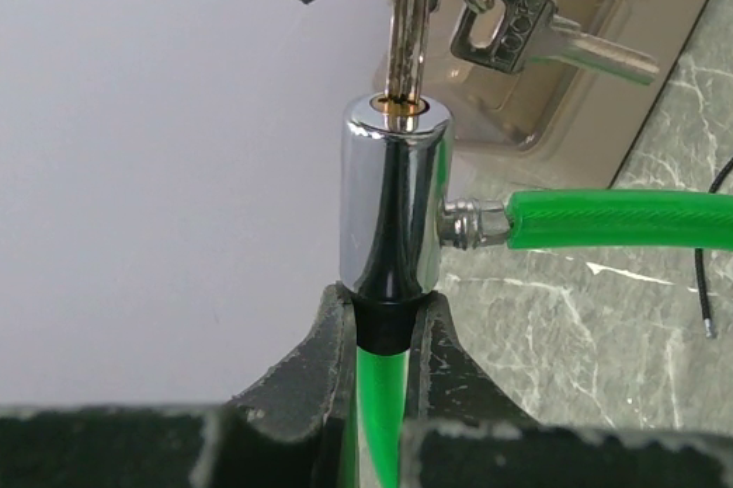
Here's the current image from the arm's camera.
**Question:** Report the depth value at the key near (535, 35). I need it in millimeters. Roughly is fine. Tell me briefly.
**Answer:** The scene depth at the key near (535, 35) is 116 millimeters.

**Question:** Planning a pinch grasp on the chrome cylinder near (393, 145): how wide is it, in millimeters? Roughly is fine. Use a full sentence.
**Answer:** To grasp the chrome cylinder near (393, 145), the gripper must open about 20 millimeters.

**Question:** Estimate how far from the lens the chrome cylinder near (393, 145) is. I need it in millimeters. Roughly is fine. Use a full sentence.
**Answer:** From the lens, the chrome cylinder near (393, 145) is about 109 millimeters away.

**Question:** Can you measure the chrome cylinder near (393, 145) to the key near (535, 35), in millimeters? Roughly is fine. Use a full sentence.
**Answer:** The chrome cylinder near (393, 145) and the key near (535, 35) sit about 35 millimeters from each other.

